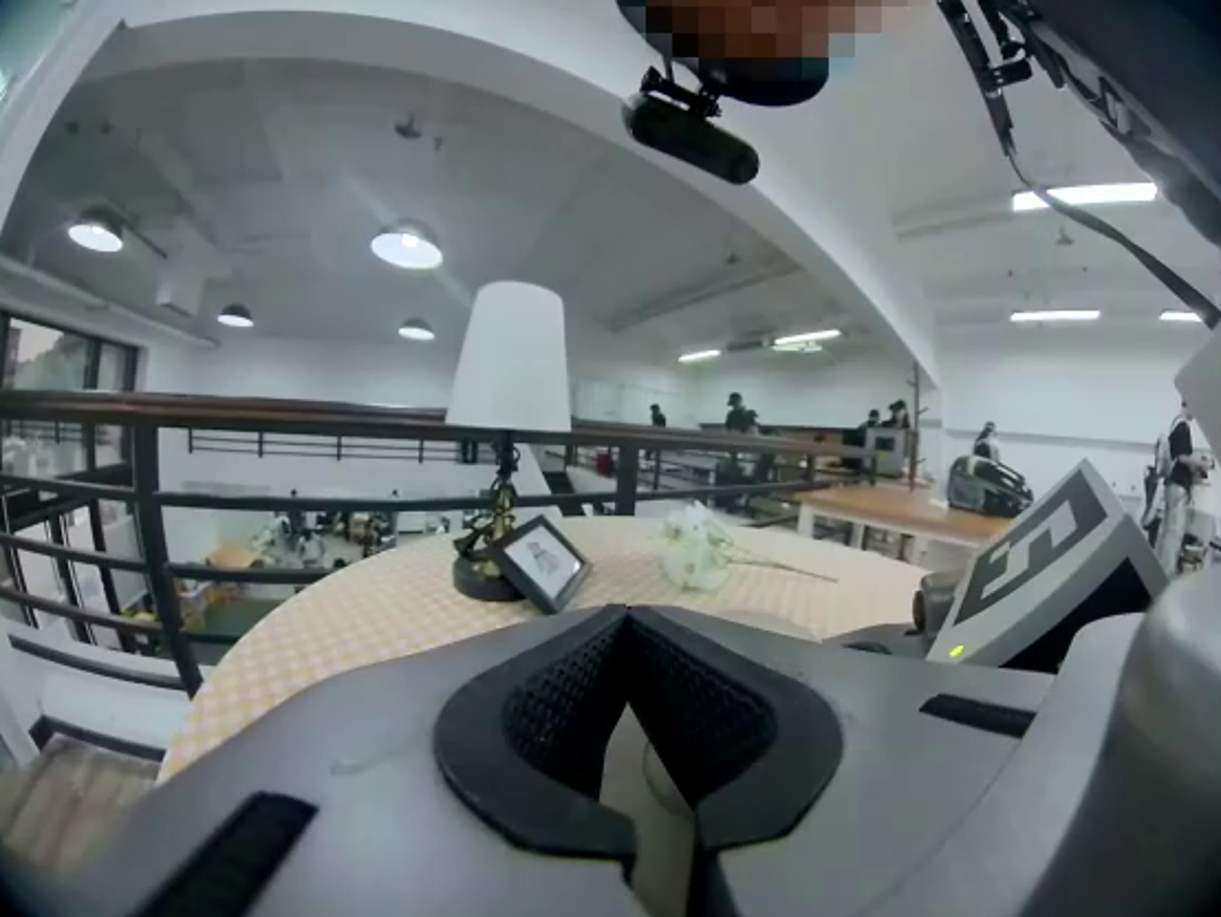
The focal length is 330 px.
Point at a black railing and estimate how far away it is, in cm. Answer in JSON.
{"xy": [362, 428], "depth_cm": 62.5}
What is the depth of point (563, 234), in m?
3.300
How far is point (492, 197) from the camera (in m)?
2.606
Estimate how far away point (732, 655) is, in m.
0.066
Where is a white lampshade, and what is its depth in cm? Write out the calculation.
Pixel: (510, 380)
Edge pixels: (460, 352), (564, 358)
Span in the image = sqrt((564 - 460)^2 + (358 - 352)^2) = 104 px
Actual span ≈ 11.8 cm
Distance from the camera = focal length * actual span / span in the image = 330 * 11.8 / 104 = 37.4 cm
